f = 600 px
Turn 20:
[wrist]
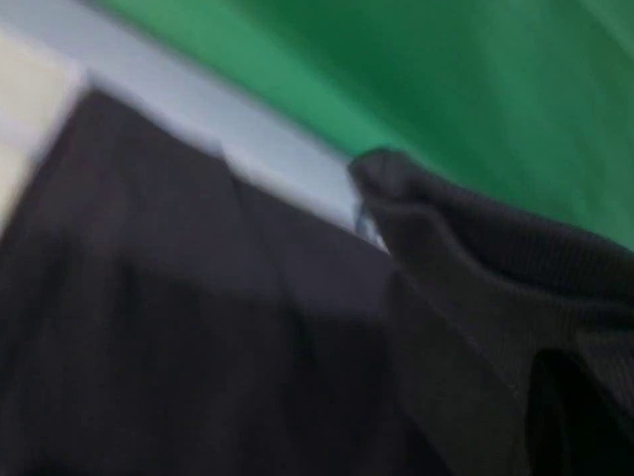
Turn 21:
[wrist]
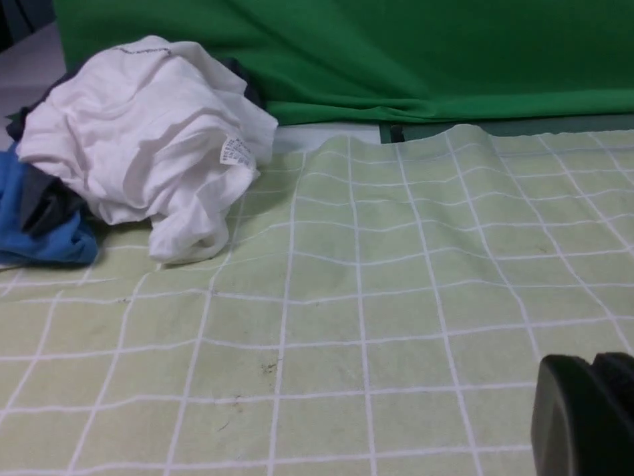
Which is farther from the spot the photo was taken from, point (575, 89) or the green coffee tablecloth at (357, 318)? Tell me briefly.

Point (575, 89) is the farther one.

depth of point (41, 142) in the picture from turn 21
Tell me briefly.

Somewhere near 17.8 in.

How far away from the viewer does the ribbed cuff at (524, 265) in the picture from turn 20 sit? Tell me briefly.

Close to 4.3 in.

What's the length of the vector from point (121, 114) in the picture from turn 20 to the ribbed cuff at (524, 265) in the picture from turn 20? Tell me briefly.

Roughly 8.2 in in a straight line.

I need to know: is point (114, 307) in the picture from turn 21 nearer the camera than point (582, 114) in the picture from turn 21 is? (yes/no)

Yes

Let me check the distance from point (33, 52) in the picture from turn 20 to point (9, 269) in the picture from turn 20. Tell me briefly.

3.4 in

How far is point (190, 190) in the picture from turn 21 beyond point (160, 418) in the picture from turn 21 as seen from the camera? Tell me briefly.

Point (190, 190) in the picture from turn 21 sits 5.0 in further back.

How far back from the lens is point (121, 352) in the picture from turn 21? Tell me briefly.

13.8 in from the camera.

